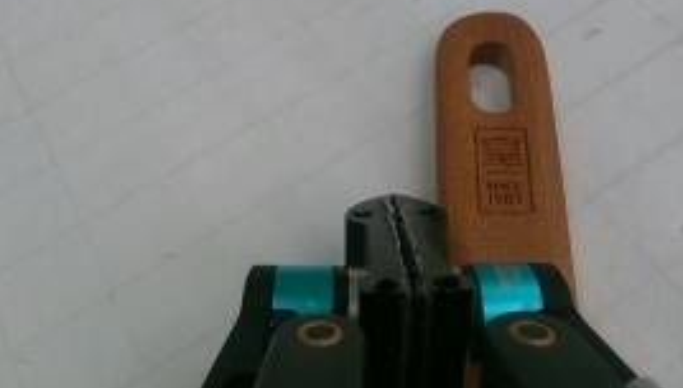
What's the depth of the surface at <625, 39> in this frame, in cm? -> Roughly 14 centimetres.
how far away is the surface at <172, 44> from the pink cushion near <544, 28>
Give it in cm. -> Not visible.
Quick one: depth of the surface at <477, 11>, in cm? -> Roughly 14 centimetres.
